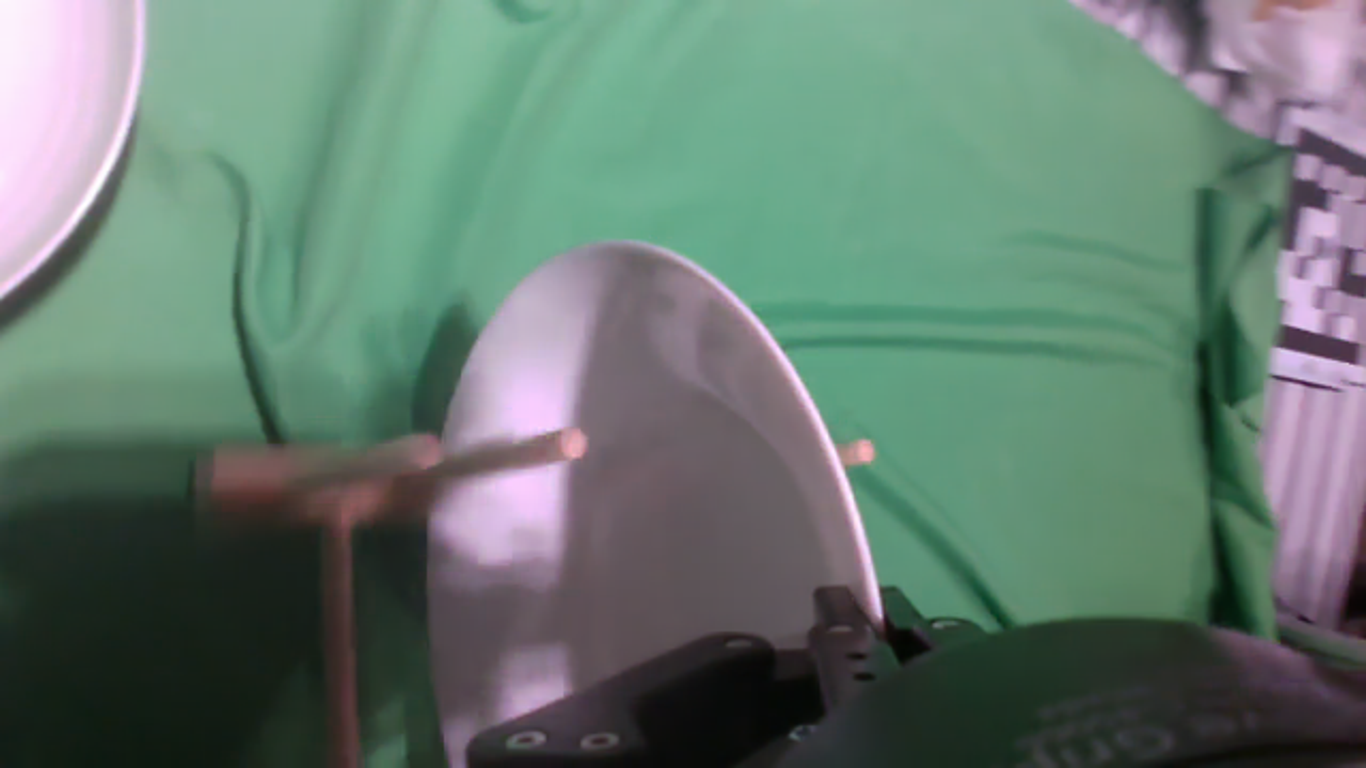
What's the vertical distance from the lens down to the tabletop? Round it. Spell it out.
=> Thirty-six centimetres.
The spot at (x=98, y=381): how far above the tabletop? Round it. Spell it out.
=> Zero centimetres.
